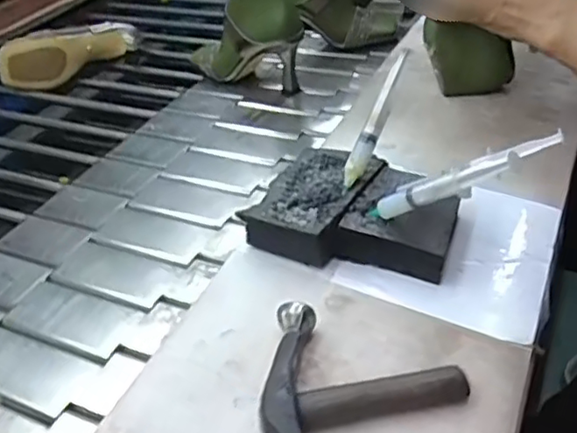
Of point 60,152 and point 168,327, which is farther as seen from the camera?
point 60,152

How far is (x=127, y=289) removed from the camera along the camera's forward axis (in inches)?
23.45

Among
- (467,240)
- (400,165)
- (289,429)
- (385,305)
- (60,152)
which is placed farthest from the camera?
(60,152)

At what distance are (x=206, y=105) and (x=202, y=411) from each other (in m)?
0.582

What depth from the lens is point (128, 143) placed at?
0.838 meters

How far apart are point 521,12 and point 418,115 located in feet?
0.487

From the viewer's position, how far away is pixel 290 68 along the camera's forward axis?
88.9cm

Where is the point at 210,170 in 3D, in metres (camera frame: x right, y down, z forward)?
(-0.093, -0.056, 0.754)

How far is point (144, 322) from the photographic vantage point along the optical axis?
559 millimetres

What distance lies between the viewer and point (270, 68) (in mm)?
989

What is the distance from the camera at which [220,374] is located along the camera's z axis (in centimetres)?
43.3

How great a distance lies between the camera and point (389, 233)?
0.490 meters

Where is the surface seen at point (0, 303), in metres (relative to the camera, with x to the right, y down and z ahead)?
(-0.274, 0.082, 0.600)

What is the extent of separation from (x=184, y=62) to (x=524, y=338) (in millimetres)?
735

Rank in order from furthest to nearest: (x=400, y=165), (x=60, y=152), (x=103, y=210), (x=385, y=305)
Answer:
(x=60, y=152) → (x=103, y=210) → (x=400, y=165) → (x=385, y=305)

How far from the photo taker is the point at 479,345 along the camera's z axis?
43.5 cm

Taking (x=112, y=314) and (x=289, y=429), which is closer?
(x=289, y=429)

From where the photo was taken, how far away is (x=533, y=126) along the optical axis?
26.60 inches

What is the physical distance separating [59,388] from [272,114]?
0.483 metres

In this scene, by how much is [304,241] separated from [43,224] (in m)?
0.341

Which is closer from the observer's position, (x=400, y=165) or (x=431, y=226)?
(x=431, y=226)

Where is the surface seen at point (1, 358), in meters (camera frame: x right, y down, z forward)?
(-0.246, 0.122, 0.540)

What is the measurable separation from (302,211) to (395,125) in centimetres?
19.4
